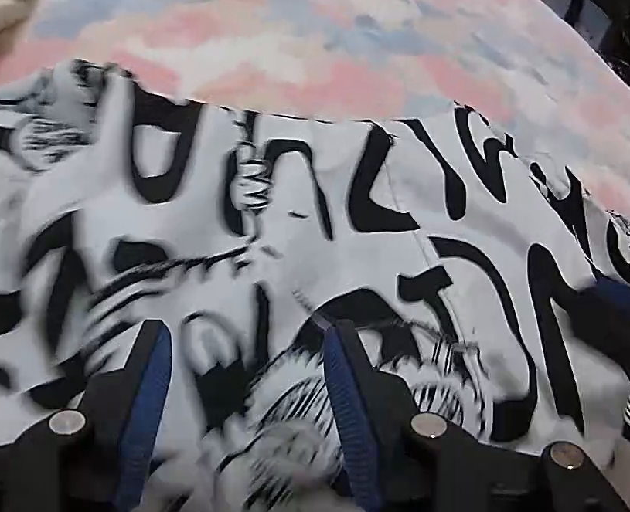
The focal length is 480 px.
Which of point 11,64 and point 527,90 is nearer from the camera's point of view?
point 11,64

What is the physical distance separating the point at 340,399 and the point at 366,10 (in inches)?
18.82

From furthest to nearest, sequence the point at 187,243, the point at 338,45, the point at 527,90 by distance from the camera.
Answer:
the point at 527,90
the point at 338,45
the point at 187,243

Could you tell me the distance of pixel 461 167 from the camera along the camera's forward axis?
281 mm

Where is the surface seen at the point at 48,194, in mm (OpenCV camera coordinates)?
(-122, -27, 194)

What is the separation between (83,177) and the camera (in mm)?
205

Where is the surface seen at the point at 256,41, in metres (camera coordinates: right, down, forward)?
(-0.046, -0.181, 0.372)

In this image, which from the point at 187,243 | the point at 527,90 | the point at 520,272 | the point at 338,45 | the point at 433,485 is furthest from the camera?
the point at 527,90

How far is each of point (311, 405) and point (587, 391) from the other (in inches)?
5.92

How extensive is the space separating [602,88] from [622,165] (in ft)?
0.657

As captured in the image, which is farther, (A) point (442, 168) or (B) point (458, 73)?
(B) point (458, 73)

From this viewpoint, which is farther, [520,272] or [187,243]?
[520,272]

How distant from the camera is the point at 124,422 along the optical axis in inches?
3.11

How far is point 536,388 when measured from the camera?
207 mm

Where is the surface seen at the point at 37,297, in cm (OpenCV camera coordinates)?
(-11.3, 1.9, 17.2)

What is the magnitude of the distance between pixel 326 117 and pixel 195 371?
220 mm

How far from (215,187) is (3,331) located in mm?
119

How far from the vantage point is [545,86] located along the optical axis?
50.7 centimetres

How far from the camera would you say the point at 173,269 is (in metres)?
0.197

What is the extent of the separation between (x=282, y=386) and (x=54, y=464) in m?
0.126

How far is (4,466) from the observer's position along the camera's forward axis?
63mm

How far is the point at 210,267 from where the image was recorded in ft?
0.668

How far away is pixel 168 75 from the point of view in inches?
12.32
